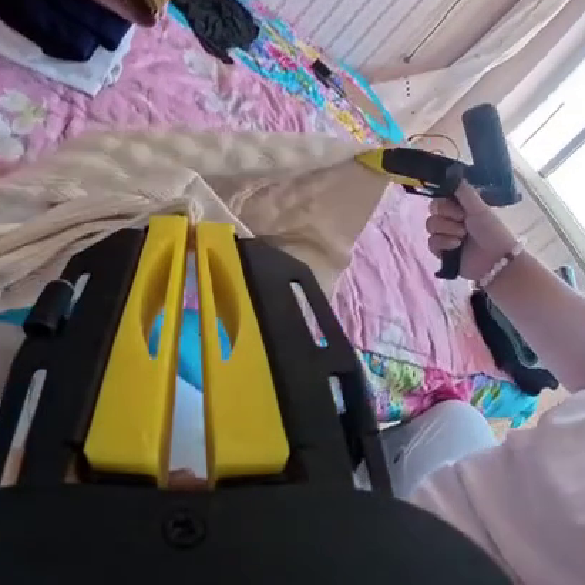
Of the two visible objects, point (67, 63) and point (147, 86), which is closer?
point (67, 63)

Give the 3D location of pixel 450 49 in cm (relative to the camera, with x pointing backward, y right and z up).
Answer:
(-237.3, 117.9, 158.9)

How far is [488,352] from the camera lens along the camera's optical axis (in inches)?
44.76

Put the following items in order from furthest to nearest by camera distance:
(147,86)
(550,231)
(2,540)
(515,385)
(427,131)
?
(427,131) > (550,231) > (515,385) > (147,86) > (2,540)

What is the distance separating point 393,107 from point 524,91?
93.2 centimetres

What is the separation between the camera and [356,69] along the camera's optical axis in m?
2.439

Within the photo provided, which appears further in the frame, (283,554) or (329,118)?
(329,118)

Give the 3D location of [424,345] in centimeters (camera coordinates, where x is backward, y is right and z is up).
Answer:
(-87.1, 28.9, -11.9)

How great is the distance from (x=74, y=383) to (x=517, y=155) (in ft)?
9.359

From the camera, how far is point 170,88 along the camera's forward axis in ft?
2.359

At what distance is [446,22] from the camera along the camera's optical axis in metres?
2.212

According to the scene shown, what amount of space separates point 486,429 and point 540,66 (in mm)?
2449

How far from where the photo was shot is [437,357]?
0.918 metres

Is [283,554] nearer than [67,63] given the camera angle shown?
Yes

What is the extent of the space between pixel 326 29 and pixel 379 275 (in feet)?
6.774

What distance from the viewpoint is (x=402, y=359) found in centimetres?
80.5

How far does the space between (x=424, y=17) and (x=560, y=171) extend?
4.251 feet

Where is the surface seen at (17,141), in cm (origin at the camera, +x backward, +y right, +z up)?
(-39.0, -33.5, 17.8)

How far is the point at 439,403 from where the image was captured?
36.64 inches

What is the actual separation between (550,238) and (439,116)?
3.729ft

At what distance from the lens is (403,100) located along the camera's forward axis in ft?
8.099

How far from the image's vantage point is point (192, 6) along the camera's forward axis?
1.038 meters

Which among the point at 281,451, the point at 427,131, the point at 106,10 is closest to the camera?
the point at 281,451
